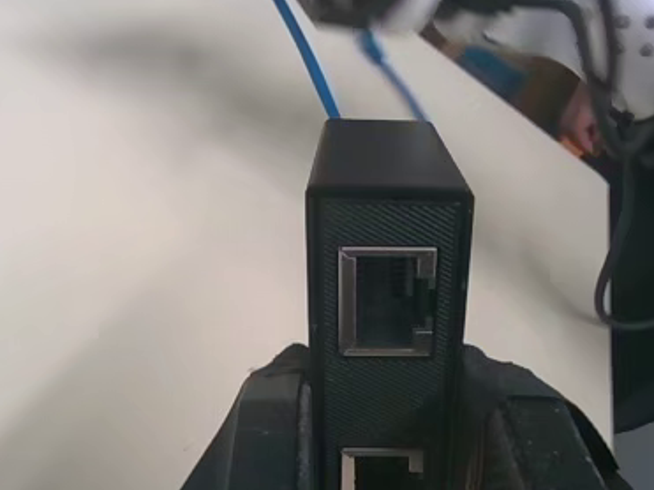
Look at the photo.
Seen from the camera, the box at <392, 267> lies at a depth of 83 mm.
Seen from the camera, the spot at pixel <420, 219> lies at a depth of 81 mm.
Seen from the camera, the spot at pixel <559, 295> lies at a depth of 460 mm.
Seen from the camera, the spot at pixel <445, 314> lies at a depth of 84 mm.
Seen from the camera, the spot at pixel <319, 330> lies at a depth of 85 mm.
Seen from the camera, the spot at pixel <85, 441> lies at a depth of 222 mm.
